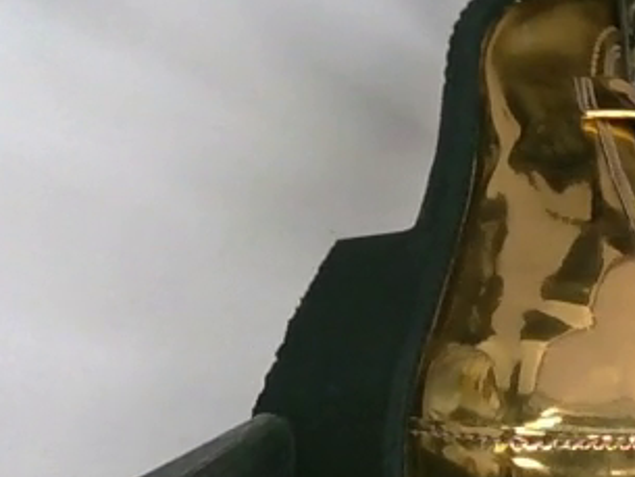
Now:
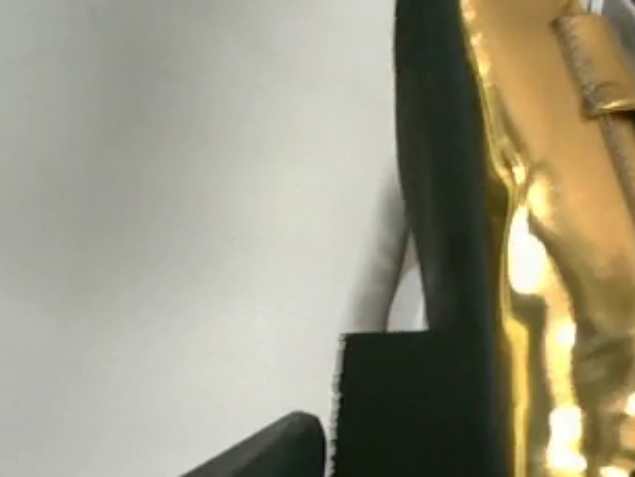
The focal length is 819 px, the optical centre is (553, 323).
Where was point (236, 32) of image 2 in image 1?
hidden
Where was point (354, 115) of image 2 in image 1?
hidden
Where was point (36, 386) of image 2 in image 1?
out of view
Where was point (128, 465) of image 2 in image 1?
out of view
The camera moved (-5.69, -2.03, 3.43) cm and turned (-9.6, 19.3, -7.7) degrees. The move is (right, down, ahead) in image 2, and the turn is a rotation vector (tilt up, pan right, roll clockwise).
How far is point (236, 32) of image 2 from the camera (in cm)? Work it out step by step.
Match in image 1: hidden, so can't triangulate
Depth ≈ 39.4 cm
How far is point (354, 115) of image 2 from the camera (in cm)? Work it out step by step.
Match in image 1: hidden, so can't triangulate
Depth ≈ 48.5 cm
